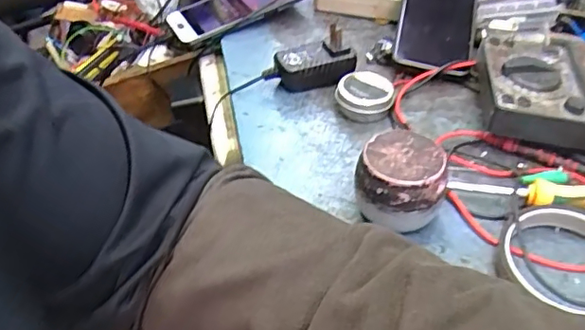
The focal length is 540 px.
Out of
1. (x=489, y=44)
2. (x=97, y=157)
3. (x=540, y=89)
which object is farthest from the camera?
(x=489, y=44)

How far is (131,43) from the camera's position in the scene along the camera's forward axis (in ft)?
2.80

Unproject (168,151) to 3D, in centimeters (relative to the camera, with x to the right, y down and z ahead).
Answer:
(-6.5, -0.7, 29.5)

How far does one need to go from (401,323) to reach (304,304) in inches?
1.86

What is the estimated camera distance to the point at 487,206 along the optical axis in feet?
1.30

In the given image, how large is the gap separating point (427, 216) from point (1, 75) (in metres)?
0.25

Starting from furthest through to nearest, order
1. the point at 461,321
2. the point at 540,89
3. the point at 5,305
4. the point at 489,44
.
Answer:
the point at 489,44
the point at 540,89
the point at 5,305
the point at 461,321

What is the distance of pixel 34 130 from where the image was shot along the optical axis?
0.24m

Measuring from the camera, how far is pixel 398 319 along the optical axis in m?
0.22

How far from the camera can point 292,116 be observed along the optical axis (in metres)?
0.49

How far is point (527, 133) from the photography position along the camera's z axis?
0.42m

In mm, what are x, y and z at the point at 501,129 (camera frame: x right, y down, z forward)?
(168, -29, 422)

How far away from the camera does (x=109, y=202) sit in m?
0.27

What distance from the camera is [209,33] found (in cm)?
59.0

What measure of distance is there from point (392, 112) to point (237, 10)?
23.3 cm

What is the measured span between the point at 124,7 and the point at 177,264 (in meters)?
0.73

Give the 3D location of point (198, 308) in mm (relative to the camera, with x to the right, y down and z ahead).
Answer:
(-45, 70, 269)

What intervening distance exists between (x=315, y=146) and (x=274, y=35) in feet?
0.64

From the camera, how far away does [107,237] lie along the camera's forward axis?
0.27 meters

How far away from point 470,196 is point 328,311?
20.5 centimetres

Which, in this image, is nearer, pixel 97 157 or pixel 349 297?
pixel 349 297

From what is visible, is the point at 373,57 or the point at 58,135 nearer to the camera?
the point at 58,135

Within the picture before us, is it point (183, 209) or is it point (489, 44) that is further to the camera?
point (489, 44)
